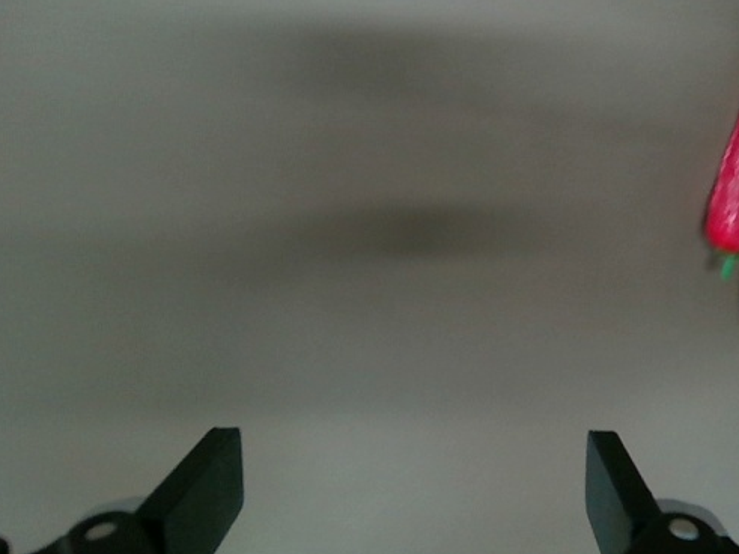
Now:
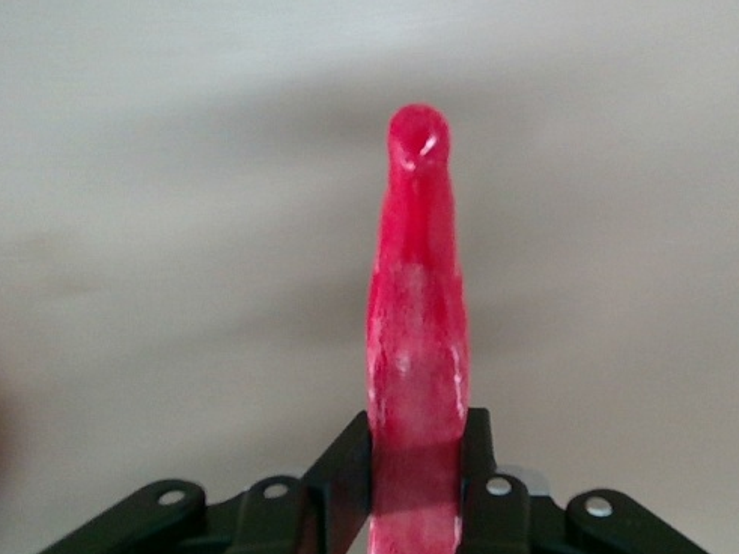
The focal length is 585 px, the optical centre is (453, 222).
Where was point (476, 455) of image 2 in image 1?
on the gripper
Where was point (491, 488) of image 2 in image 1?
on the gripper
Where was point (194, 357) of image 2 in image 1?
out of view
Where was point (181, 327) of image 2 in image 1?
out of view
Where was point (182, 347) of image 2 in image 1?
out of view
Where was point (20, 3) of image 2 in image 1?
out of view
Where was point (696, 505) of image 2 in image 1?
[488, 272]
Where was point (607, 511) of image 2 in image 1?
on the gripper
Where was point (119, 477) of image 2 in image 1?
out of view
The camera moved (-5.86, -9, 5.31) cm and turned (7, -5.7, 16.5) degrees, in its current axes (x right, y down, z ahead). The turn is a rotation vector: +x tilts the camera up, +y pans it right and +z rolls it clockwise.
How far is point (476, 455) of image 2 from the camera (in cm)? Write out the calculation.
Match in image 1: it moves with the camera, so can't triangulate
Depth by eye ≈ 13.4 cm
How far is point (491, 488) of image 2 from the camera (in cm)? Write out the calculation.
Match in image 1: it moves with the camera, so can't triangulate
Depth by eye ≈ 11.7 cm
